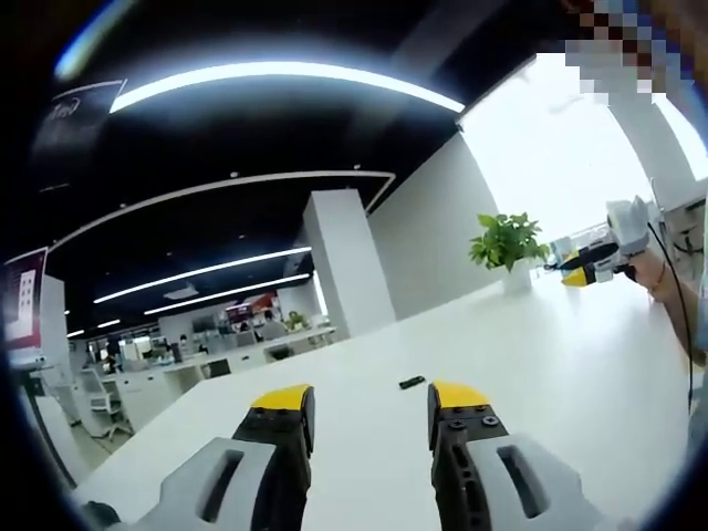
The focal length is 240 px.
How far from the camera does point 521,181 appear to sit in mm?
1664

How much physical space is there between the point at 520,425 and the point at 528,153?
2.287 m

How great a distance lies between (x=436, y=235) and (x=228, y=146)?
8.245 feet

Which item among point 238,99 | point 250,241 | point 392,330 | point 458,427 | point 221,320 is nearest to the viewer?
point 458,427

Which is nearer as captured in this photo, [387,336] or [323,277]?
[387,336]

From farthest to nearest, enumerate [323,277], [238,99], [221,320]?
[221,320]
[323,277]
[238,99]

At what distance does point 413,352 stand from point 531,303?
0.375 m

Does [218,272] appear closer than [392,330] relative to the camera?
No

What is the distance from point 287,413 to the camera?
3.04 inches

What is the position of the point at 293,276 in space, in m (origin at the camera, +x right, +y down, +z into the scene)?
(-1.435, -0.048, 4.643)

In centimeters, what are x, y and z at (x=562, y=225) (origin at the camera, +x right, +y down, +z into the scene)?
(169.7, -45.5, 142.4)

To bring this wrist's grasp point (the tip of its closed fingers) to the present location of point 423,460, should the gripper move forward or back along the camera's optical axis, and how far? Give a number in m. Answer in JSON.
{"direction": "forward", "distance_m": 0.028}

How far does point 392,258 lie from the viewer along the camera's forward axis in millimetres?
3616

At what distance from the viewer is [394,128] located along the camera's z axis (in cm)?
211.0

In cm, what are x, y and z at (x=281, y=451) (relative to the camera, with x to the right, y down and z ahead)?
(-2.6, 5.4, 5.4)

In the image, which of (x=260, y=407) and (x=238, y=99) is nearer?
(x=260, y=407)

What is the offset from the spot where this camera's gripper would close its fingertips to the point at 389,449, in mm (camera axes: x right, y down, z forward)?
(28, 118, 61)

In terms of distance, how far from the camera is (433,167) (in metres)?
2.552

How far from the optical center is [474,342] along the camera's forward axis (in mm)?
442

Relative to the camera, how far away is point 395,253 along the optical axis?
3.539m

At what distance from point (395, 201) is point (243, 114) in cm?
240.8

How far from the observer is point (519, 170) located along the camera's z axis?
164.6cm

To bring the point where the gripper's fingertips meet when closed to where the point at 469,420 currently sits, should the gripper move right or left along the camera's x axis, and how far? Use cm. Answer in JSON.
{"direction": "right", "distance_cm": 4.2}

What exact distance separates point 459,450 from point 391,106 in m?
2.424

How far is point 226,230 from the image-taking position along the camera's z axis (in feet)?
9.728

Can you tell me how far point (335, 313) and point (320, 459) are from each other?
2.745 metres

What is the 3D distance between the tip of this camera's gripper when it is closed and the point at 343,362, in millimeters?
559
